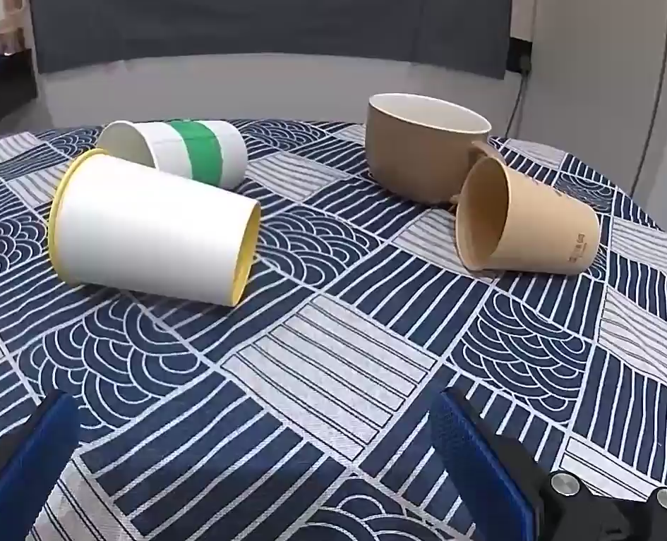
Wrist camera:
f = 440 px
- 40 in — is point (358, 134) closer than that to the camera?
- yes
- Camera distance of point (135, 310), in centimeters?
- 20.8 cm.
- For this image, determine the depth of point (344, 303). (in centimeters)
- It's about 23.3 cm away.
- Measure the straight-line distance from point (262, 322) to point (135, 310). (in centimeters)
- Close to 6.7 cm.
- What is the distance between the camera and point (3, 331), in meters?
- 0.179 m or so.
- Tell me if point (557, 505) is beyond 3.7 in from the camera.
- no
